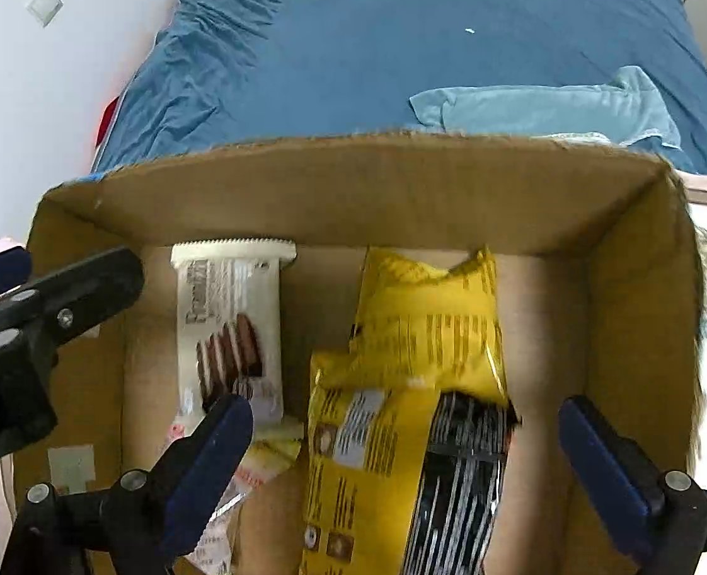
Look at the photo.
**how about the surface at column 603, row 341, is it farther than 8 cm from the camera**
yes

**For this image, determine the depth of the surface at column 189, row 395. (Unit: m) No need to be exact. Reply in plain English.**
The depth of the surface at column 189, row 395 is 0.21 m.

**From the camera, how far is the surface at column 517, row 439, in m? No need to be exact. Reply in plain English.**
In camera coordinates, the surface at column 517, row 439 has a depth of 0.18 m.

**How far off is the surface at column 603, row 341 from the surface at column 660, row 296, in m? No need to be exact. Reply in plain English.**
The Euclidean distance from the surface at column 660, row 296 to the surface at column 603, row 341 measures 0.06 m.

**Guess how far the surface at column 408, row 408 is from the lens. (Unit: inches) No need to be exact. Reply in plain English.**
The surface at column 408, row 408 appears at a camera distance of 7 in.

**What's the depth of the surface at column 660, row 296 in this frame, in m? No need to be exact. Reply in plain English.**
The surface at column 660, row 296 sits 0.11 m from the camera.

